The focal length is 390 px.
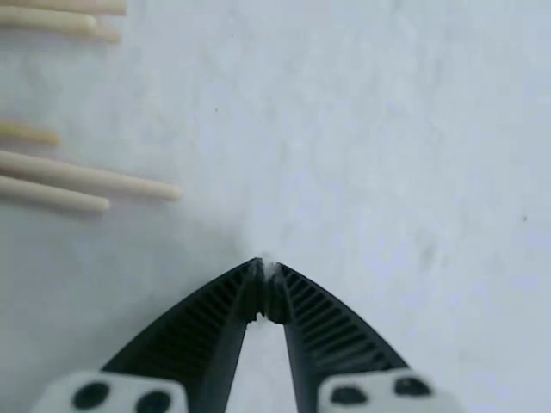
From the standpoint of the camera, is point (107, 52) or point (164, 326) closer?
point (164, 326)

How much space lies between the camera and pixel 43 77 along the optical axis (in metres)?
0.135

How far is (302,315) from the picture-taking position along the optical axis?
0.343 feet

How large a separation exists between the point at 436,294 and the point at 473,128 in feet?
0.264

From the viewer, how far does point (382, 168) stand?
0.565 feet

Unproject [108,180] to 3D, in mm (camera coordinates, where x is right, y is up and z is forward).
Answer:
(-63, 10, 140)

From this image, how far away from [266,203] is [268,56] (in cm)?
6.1

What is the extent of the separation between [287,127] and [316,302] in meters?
0.079

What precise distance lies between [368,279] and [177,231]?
3.22 inches

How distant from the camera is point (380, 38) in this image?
0.174 meters

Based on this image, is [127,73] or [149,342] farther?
[127,73]

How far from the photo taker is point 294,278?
4.81 inches

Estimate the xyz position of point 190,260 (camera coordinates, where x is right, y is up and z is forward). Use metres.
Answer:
(-0.035, -0.020, 0.147)

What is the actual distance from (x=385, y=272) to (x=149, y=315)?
0.321 ft

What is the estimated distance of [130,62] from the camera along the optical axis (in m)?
0.144

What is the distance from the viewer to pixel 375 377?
8.2 centimetres

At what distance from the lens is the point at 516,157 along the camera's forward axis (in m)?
0.189

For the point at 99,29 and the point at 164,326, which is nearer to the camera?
the point at 164,326

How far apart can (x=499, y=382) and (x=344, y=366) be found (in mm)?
137

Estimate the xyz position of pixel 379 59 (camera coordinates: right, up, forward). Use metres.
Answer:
(0.042, 0.066, 0.174)

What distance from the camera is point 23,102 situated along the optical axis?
0.133 meters
